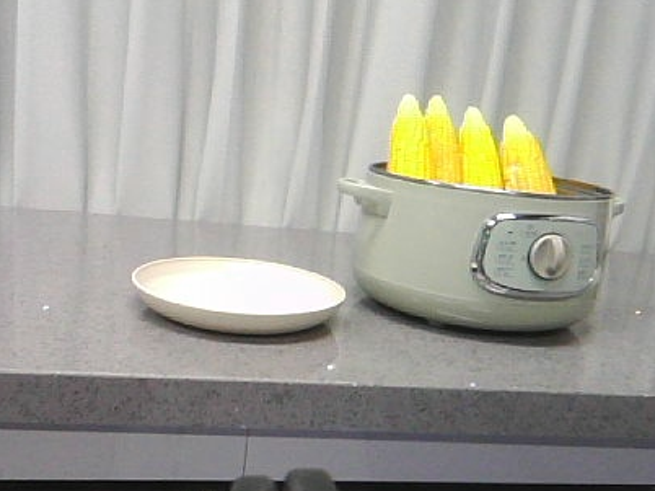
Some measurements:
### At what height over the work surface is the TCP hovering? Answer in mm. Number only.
153

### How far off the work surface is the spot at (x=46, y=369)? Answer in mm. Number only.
0

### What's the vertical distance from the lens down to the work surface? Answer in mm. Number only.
218

